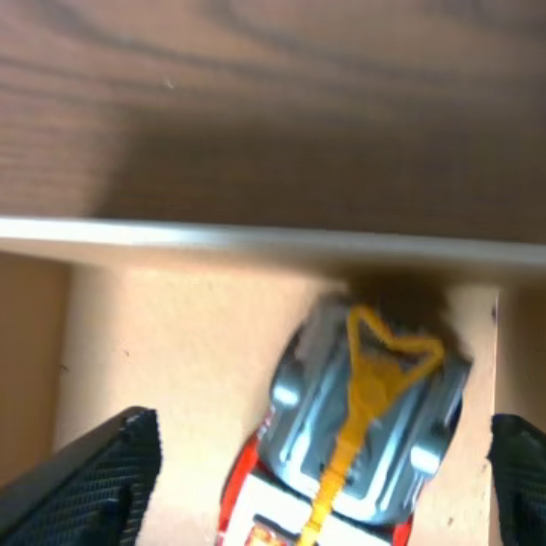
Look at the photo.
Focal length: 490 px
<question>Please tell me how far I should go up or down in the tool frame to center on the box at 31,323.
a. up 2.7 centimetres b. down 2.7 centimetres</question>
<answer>b.</answer>
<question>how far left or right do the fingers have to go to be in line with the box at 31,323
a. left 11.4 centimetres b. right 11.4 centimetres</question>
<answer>a.</answer>
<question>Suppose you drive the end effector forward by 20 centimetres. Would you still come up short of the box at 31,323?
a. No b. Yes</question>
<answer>a.</answer>
